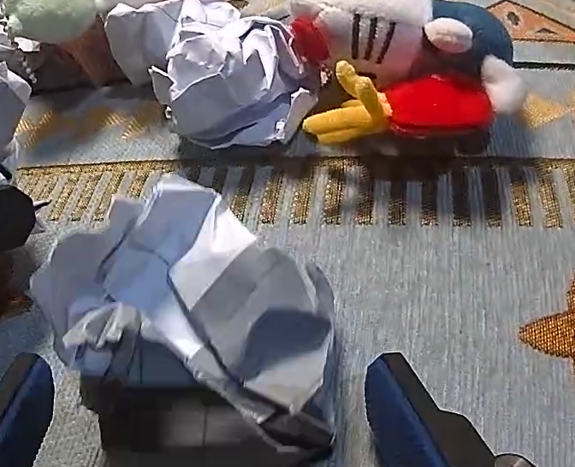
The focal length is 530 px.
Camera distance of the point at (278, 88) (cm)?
18.0
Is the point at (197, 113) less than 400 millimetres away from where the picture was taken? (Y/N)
Y.
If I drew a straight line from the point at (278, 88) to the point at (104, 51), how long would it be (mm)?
97
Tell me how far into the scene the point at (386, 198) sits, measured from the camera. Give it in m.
0.173
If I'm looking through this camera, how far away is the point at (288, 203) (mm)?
177
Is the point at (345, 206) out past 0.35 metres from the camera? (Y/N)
N.
